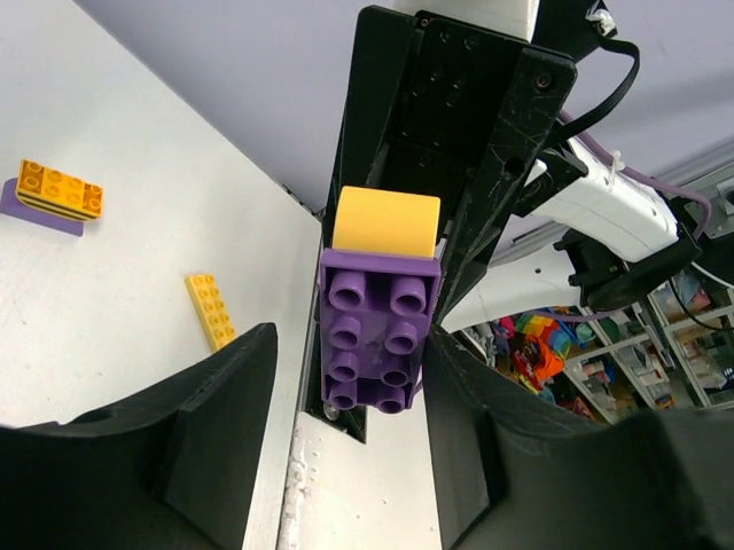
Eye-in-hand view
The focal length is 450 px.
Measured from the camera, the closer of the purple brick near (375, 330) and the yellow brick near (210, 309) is the purple brick.
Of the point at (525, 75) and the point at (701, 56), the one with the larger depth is the point at (701, 56).
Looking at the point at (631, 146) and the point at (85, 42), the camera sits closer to the point at (85, 42).
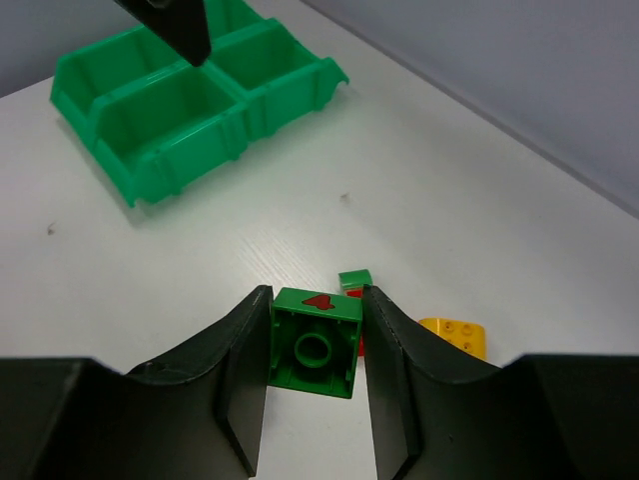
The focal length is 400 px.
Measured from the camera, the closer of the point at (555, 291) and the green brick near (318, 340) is the green brick near (318, 340).
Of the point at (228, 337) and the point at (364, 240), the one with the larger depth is the point at (364, 240).
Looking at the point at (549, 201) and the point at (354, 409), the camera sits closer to the point at (354, 409).
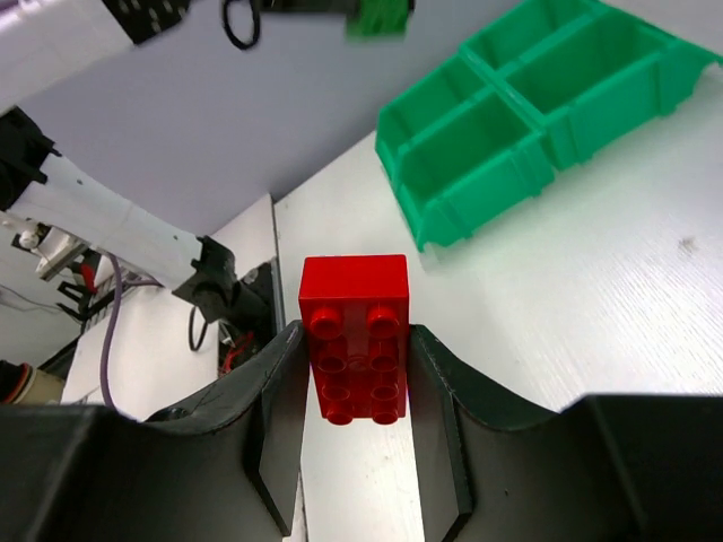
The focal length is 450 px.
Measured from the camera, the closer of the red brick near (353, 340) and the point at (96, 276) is the red brick near (353, 340).
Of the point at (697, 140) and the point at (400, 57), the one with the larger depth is the point at (400, 57).
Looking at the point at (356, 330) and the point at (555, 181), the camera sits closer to the point at (356, 330).
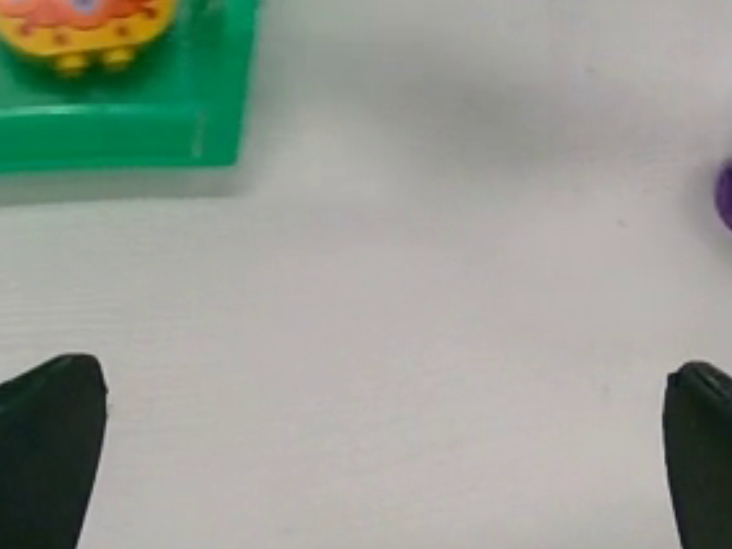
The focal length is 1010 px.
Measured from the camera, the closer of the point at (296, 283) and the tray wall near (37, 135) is the tray wall near (37, 135).
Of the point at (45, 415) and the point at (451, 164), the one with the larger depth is the point at (451, 164).
